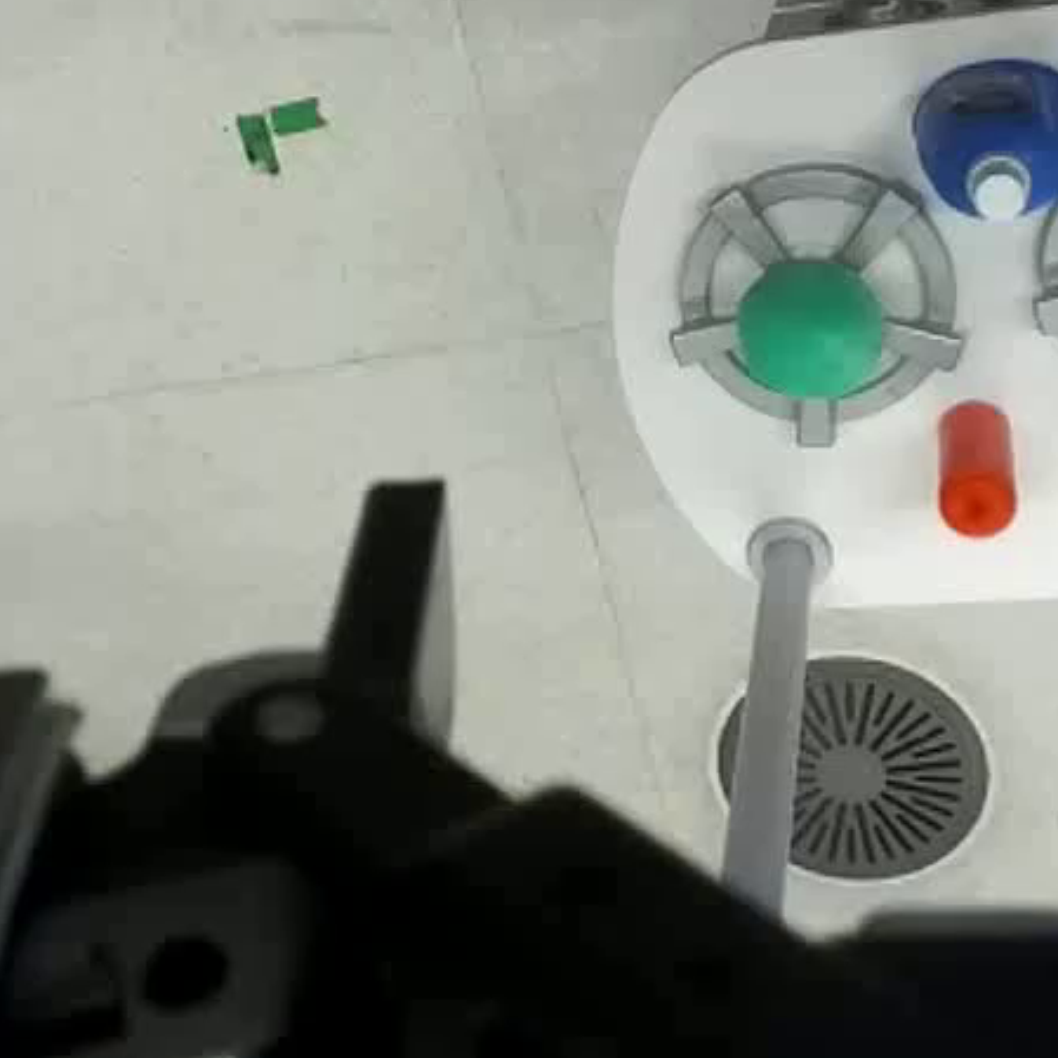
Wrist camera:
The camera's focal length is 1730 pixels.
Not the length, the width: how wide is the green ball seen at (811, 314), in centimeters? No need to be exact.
7 centimeters
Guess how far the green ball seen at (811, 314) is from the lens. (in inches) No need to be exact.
31 inches
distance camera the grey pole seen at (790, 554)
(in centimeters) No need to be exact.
89 centimeters
